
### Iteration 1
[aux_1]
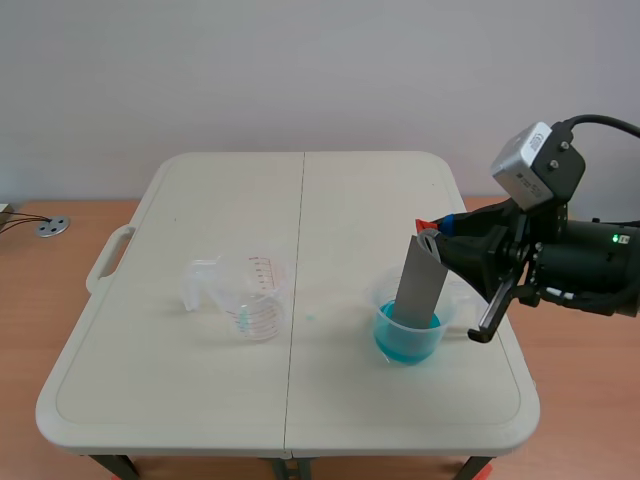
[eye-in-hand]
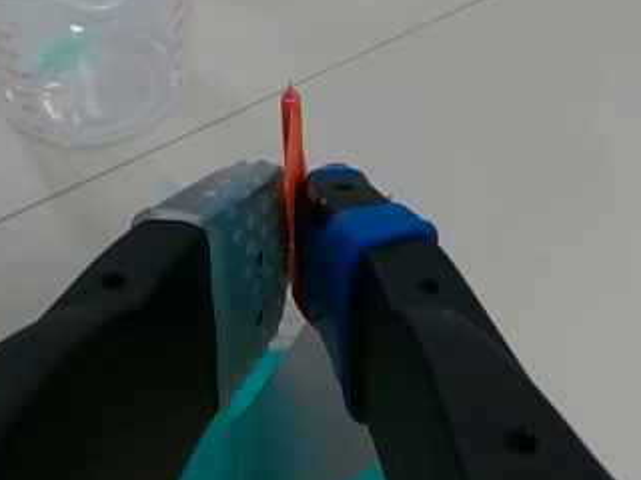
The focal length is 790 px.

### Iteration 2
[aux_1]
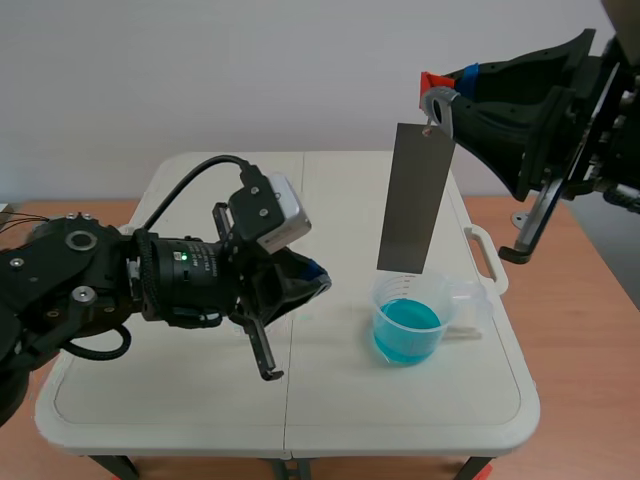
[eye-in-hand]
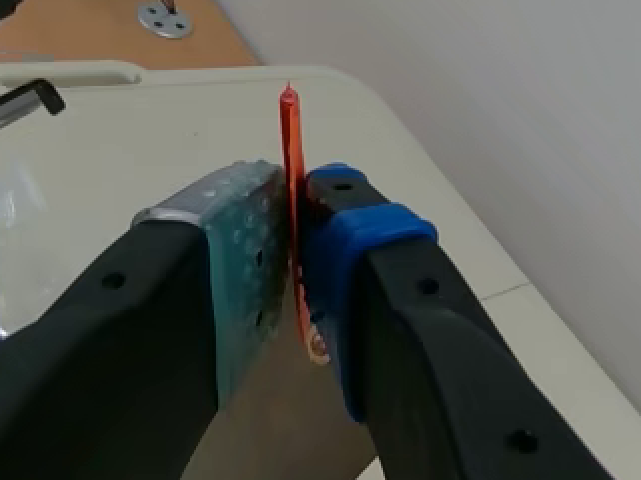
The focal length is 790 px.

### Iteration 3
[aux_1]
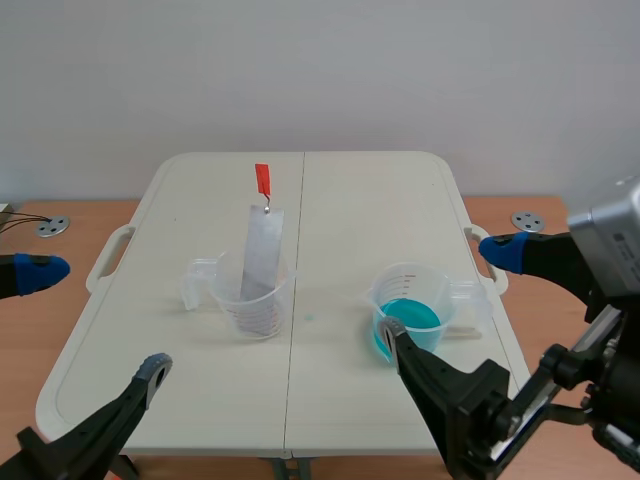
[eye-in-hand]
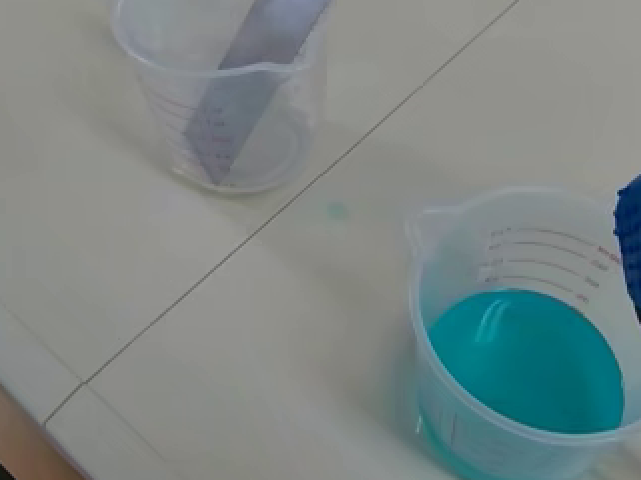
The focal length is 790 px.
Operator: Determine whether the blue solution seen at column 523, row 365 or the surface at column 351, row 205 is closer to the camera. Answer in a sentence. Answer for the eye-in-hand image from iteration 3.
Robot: The nearer to the camera, of the blue solution seen at column 523, row 365 and the surface at column 351, row 205, is the blue solution seen at column 523, row 365.
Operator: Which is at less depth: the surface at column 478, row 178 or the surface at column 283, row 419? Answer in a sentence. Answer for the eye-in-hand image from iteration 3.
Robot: Comparing how far the surface at column 478, row 178 and the surface at column 283, row 419 are from the camera, the nearer is the surface at column 283, row 419.
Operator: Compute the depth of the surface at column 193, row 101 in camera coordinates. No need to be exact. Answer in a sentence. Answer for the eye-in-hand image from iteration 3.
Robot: The distance from the camera to the surface at column 193, row 101 is 13 in.
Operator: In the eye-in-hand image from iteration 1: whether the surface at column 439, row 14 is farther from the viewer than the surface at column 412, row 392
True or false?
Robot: true
